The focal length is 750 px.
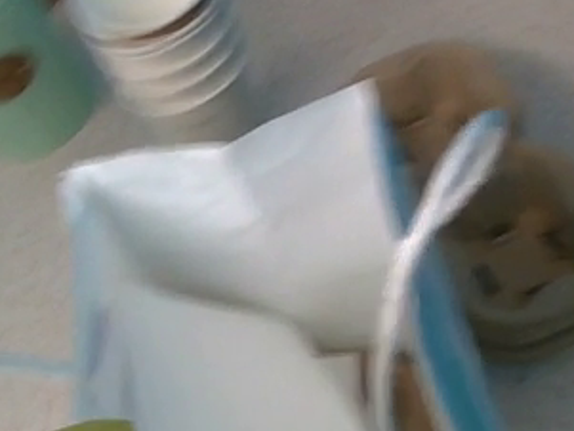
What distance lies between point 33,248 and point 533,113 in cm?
39.9

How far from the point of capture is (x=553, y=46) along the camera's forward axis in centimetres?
59.5

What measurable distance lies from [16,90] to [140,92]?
156mm

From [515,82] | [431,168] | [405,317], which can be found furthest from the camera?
[515,82]

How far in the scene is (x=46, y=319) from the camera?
1.829 ft

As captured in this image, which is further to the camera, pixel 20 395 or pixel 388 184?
pixel 20 395

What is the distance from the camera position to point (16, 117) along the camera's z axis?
2.000 ft

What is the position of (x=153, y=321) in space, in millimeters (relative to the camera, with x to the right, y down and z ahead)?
(-41, 33, 240)

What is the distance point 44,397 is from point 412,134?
306 mm

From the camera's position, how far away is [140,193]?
0.890 ft

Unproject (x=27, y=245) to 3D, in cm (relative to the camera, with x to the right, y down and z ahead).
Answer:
(-19.8, 2.2, 59.9)

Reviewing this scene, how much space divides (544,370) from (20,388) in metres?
0.349

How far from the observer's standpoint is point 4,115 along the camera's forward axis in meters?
0.605

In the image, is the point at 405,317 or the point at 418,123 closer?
the point at 405,317

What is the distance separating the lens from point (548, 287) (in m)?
0.385

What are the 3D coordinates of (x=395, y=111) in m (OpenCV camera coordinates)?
(0.076, -0.072, 0.510)

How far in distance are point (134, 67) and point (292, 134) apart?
0.236 m

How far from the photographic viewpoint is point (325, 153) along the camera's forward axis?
0.265 metres

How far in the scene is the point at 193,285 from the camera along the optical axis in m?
0.321

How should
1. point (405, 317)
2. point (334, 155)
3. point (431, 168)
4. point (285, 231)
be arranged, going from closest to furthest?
point (405, 317) < point (334, 155) < point (285, 231) < point (431, 168)

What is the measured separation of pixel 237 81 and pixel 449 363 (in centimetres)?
32.9

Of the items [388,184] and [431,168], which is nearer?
[388,184]

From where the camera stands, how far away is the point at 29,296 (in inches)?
22.49
